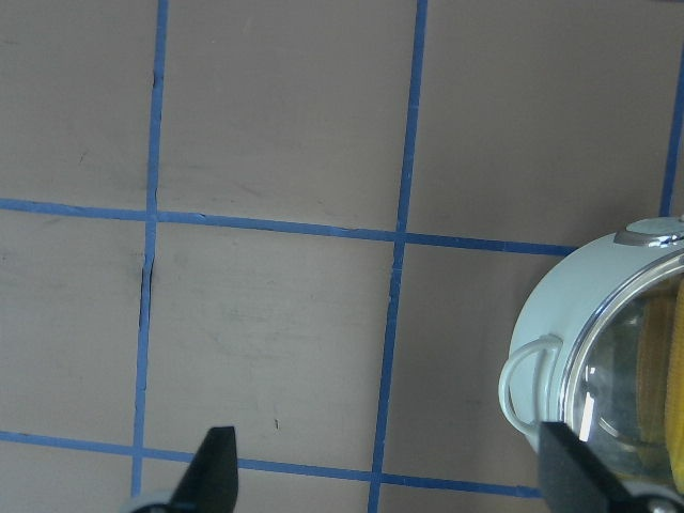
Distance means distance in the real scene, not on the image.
Q1. How far is point (652, 278) from point (503, 494)?
A1. About 10.7 in apart.

Q2. What's the depth of point (481, 33) in this frame?
A2. About 17.8 in.

Q3. If you stretched a string from point (392, 184) straight to point (481, 33), how long would it be?
A3. I'd say 6.2 in.

Q4. Estimate depth: point (392, 184).
A4. It's 18.3 in away.

Q5. quick q: point (113, 251) under 30 in from the cam?
A5. yes

Q6. Can you tell me whether point (652, 278) or point (667, 125) is closer to the camera?
A6. Pretty sure it's point (652, 278).

Q7. Depth estimate for point (503, 494), please.
A7. 19.0 in.

